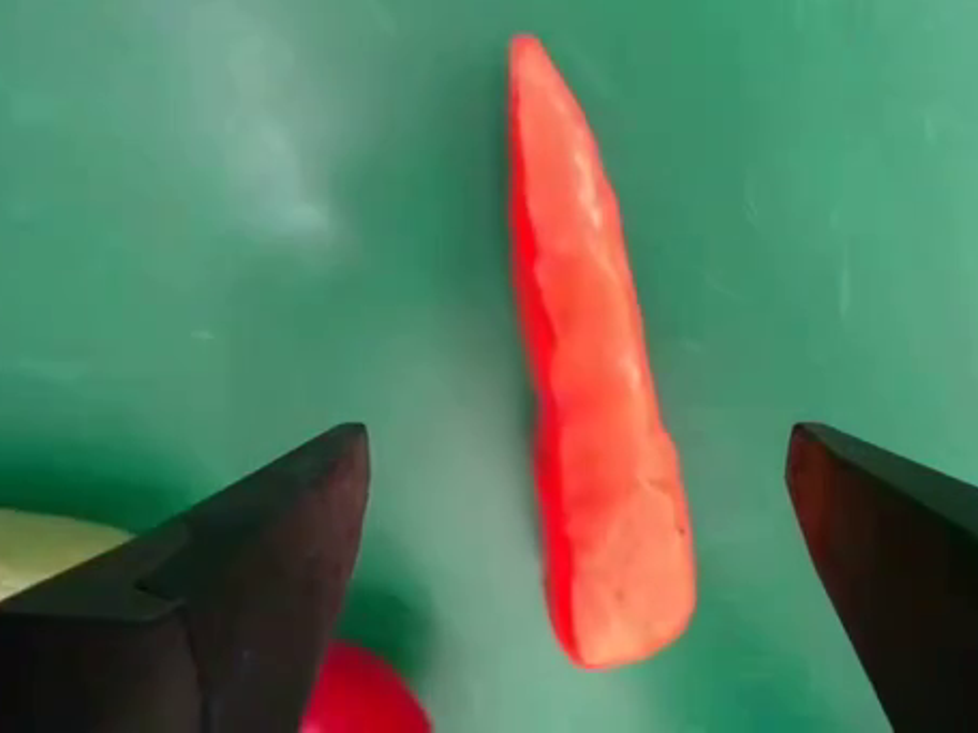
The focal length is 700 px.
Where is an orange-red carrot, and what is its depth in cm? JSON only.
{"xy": [586, 476], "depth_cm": 15.5}
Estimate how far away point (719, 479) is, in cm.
19.4
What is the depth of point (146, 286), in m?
0.169
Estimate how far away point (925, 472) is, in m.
0.090
